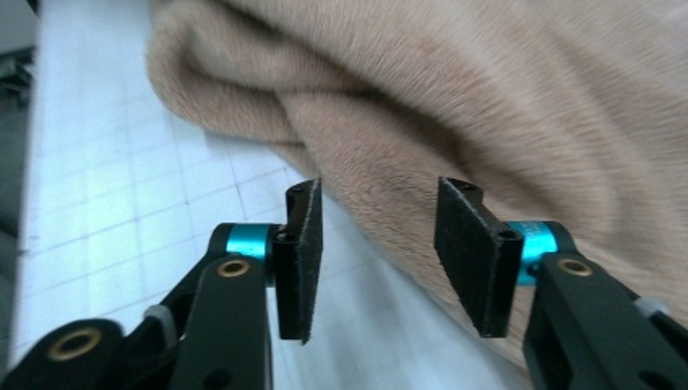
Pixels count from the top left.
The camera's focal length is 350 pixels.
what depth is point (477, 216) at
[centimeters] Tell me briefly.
The z-distance from the camera to point (477, 216) is 8.0 cm.
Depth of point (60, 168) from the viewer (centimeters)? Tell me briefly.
The camera is separated from point (60, 168) by 17.8 cm.
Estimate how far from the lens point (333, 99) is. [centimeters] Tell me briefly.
Point (333, 99) has a depth from the camera of 16.3 cm.
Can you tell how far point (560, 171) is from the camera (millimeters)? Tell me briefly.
Looking through the camera, point (560, 171) is about 125 mm away.
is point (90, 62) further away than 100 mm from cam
Yes
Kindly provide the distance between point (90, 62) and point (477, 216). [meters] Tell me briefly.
The direct distance between point (90, 62) and point (477, 216) works out to 0.248 m.
